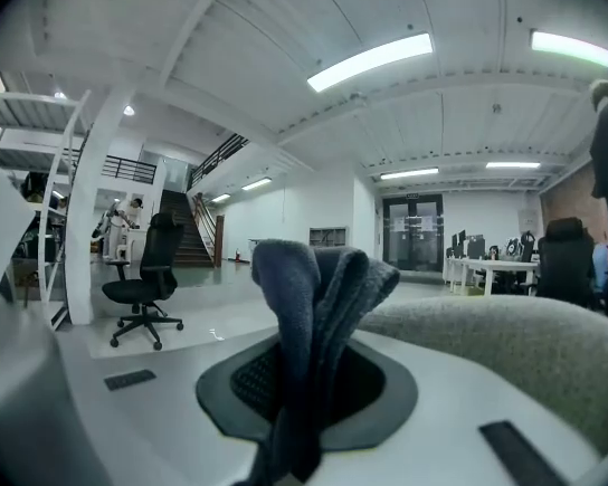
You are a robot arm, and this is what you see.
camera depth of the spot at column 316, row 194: 367.5 centimeters
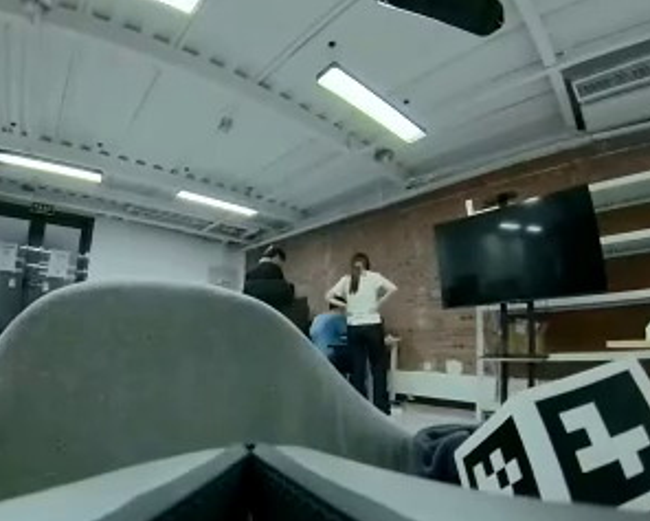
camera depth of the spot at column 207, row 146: 356.8 centimeters
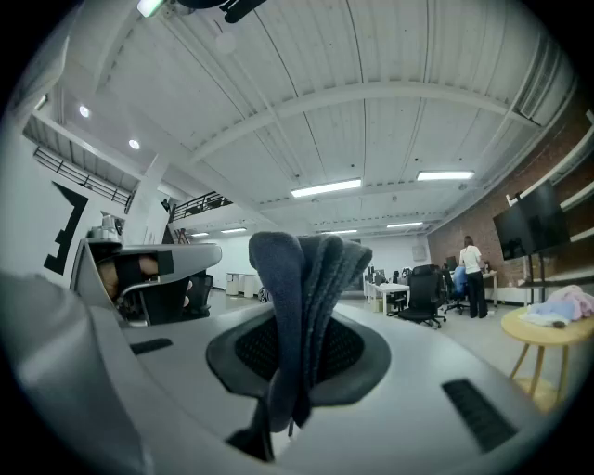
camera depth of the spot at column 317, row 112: 137.9 centimeters
